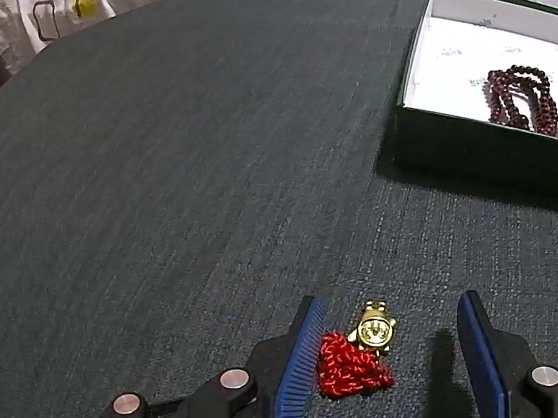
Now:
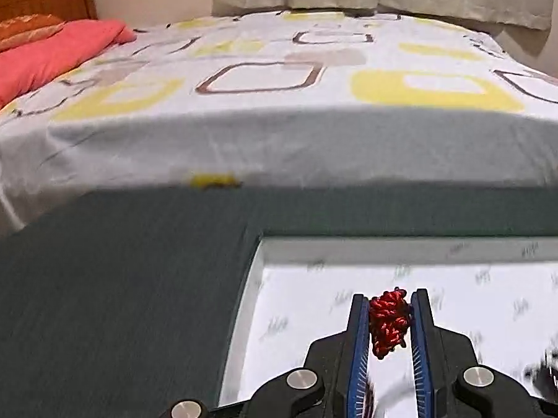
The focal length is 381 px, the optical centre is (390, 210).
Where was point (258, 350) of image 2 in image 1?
[435, 63]
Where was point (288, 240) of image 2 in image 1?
out of view
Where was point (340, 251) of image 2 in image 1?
[506, 16]
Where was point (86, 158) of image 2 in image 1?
out of view
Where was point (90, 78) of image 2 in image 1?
out of view
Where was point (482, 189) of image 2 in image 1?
out of view
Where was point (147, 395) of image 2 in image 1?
[298, 88]
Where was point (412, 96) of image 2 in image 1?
out of view
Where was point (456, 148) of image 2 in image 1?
out of view
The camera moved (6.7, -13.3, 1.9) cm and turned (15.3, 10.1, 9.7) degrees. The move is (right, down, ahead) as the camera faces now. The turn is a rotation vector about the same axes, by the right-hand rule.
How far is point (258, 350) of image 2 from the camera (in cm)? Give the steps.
Match in image 1: (435, 63)
Lens distortion: too large to triangulate
Estimated depth: about 25.0 cm
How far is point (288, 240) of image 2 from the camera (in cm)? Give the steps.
Match in image 1: out of view, so can't triangulate
Estimated depth: about 31.7 cm
